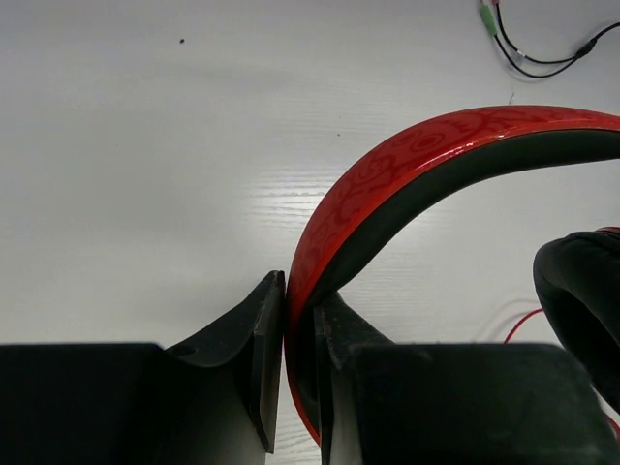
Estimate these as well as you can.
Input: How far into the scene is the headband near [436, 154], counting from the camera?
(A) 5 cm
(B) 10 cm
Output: B
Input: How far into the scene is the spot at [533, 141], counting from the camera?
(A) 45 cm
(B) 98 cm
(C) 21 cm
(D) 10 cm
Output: D
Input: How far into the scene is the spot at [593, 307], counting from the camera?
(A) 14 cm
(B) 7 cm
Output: A
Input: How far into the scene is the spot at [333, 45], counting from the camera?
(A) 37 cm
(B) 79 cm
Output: A
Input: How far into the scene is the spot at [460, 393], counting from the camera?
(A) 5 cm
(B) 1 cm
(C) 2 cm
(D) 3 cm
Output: D
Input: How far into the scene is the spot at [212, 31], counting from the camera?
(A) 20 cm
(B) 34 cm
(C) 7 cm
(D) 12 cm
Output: B
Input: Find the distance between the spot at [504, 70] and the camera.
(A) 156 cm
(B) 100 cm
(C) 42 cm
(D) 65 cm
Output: C
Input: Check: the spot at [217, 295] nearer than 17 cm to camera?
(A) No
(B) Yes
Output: A
